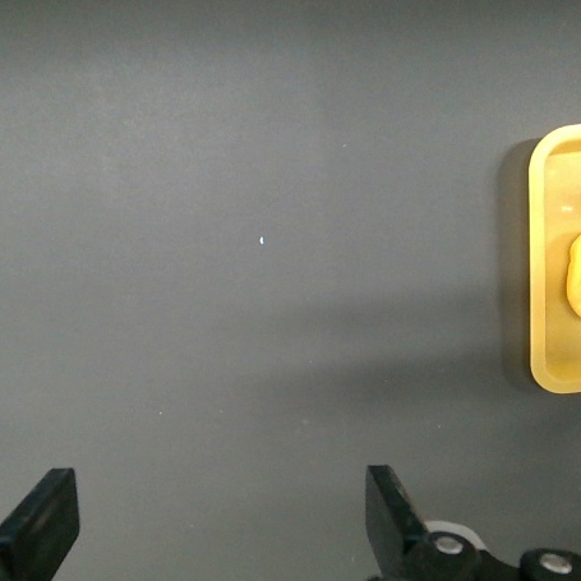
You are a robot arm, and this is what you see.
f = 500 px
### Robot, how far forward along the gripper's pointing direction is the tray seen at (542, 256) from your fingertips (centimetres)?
32.5

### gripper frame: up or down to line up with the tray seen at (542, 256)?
up

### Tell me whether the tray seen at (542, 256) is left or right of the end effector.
right

